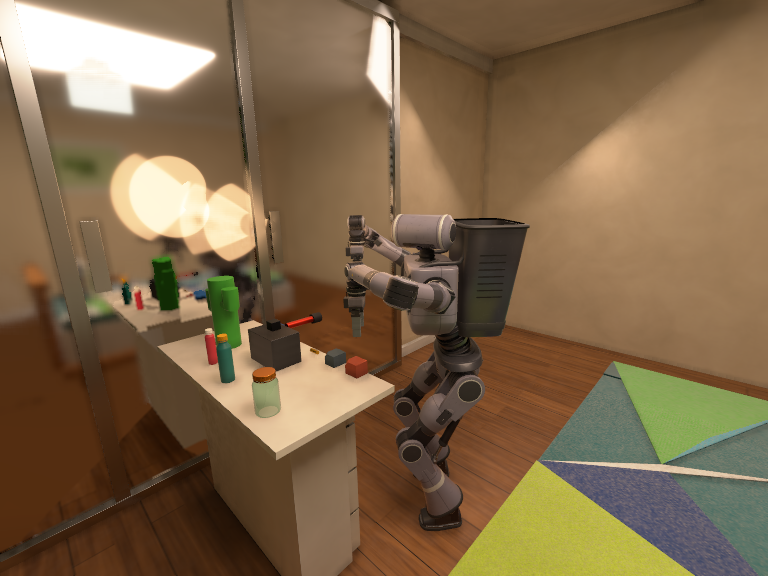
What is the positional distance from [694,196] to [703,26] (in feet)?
3.79

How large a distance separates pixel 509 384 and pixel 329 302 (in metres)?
1.51

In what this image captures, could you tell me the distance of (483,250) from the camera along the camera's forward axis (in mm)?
1304

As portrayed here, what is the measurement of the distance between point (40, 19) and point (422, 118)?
2.36m

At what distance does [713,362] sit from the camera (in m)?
2.85

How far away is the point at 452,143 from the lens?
3.38 metres

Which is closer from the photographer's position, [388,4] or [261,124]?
[261,124]

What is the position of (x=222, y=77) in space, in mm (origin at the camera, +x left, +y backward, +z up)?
(785, -1769, 1023)

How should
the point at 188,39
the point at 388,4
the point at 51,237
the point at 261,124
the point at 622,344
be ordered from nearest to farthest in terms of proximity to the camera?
the point at 51,237, the point at 188,39, the point at 261,124, the point at 388,4, the point at 622,344

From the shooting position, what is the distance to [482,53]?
11.139ft

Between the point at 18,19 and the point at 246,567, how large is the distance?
2169 mm

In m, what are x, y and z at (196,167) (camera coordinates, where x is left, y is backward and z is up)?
(0.902, -1.750, 0.580)

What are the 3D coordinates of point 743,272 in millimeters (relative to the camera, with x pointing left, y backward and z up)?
(-2599, -2631, 112)

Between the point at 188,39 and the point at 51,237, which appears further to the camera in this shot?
the point at 188,39

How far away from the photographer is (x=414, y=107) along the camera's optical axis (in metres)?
2.93

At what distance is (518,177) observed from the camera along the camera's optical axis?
11.859 ft

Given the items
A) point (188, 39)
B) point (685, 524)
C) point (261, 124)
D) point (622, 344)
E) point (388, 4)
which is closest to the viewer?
point (685, 524)

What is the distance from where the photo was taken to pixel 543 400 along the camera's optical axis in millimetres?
2568

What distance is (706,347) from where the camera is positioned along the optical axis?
2.86m

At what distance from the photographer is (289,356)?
54.19 inches

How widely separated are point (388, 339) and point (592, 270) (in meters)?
1.98

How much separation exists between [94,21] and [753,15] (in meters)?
3.72

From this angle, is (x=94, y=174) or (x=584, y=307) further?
(x=584, y=307)
